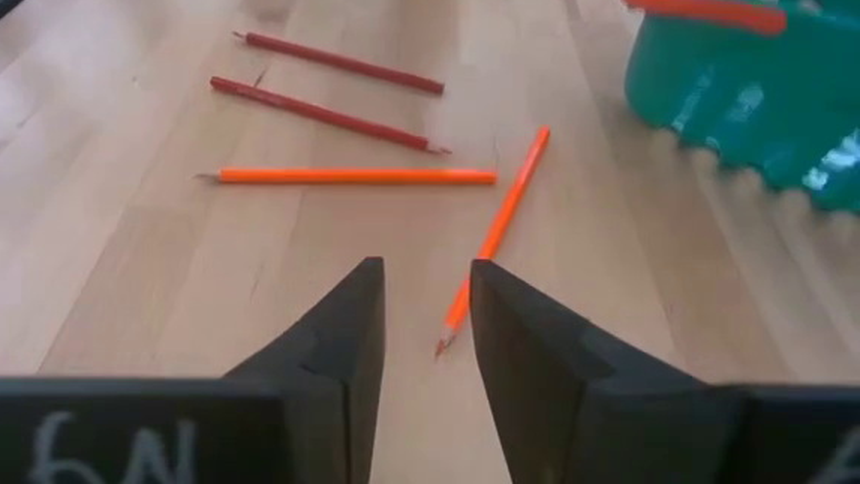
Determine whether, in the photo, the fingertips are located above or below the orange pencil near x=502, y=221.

Below

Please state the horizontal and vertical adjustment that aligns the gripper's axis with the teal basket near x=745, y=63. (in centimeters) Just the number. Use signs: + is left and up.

(-17.8, 3.9)

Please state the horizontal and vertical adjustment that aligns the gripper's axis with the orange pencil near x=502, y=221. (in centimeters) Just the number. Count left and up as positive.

(-5.5, -4.2)

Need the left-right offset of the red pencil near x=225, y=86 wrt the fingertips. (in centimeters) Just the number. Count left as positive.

11.9

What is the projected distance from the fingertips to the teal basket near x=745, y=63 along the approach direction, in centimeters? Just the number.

16.7

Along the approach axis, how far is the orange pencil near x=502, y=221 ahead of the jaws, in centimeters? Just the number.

15.2

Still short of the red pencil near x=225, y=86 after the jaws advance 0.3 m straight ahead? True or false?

False

